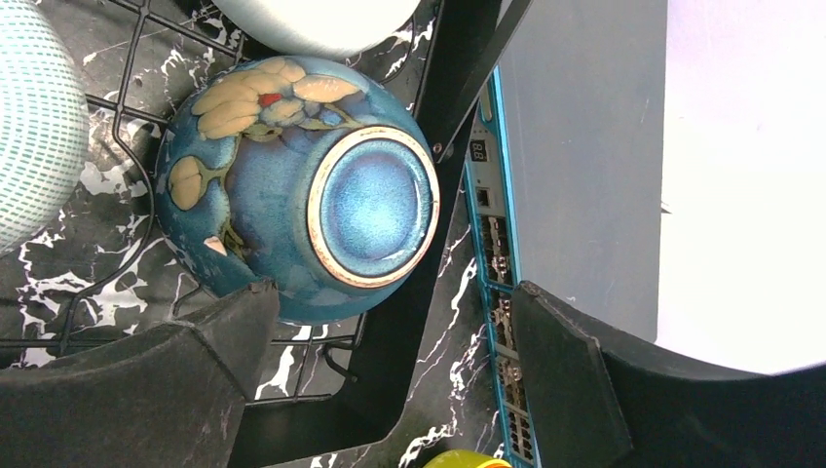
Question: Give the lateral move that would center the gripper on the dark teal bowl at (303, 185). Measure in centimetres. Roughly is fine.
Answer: left by 3 centimetres

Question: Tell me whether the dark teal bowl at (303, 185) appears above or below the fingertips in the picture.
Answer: above

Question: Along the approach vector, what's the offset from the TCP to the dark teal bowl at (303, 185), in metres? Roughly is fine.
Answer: ~0.02 metres

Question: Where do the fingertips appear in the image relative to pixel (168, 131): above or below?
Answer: below

